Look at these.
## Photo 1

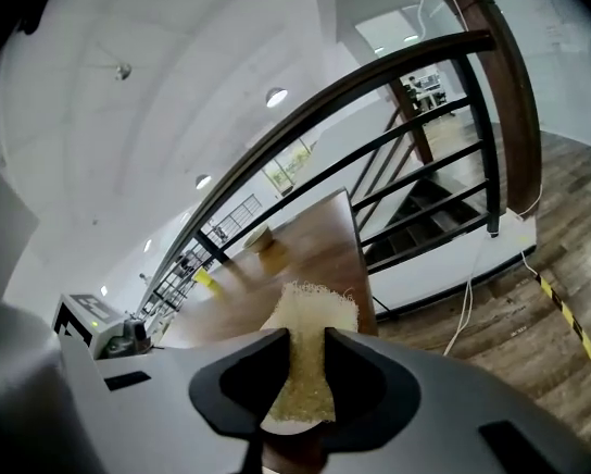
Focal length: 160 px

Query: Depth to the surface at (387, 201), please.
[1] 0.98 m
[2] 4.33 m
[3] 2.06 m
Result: 3
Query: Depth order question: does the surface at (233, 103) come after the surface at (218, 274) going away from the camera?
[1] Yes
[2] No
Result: 1
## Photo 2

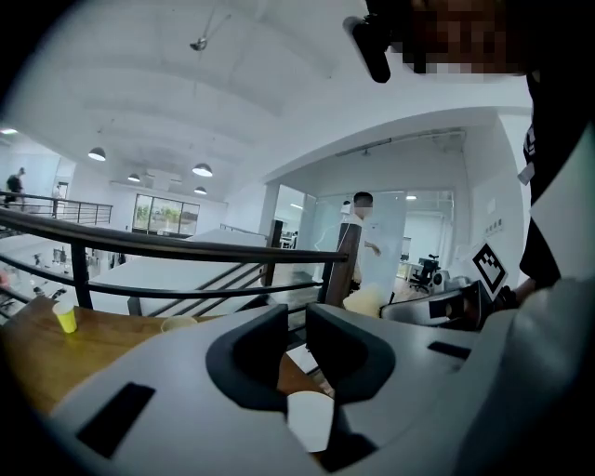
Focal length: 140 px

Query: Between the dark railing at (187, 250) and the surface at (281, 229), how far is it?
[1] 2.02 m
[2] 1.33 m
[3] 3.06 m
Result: 1
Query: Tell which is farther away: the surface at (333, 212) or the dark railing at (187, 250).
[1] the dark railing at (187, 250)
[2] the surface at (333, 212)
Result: 2
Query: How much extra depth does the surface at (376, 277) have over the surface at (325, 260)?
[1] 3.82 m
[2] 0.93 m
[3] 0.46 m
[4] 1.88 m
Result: 4
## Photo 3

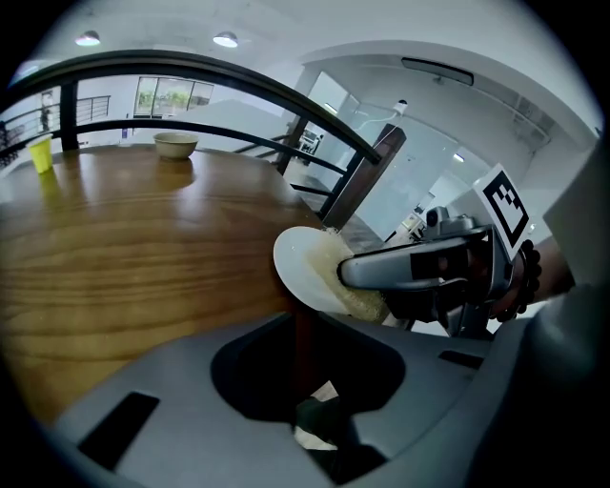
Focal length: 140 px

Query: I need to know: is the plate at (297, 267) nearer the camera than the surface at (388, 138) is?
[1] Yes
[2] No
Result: 1
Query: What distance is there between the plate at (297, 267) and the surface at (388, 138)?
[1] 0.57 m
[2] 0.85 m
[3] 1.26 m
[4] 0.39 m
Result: 3
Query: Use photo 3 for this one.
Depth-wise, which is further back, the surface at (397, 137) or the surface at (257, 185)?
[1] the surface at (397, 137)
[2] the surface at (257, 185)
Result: 1
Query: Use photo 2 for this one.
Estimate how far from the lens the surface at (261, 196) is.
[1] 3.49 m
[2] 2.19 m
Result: 1
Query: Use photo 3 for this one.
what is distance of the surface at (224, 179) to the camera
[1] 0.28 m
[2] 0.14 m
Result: 1
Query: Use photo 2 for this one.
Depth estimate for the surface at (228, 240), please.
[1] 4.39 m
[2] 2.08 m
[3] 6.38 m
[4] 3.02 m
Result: 2
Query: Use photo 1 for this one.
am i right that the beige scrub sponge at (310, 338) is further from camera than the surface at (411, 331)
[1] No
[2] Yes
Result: 1
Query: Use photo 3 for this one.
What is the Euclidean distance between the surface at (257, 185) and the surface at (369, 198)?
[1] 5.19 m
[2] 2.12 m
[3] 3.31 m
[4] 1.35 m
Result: 3
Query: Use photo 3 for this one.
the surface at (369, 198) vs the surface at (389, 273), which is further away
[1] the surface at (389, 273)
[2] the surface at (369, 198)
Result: 2
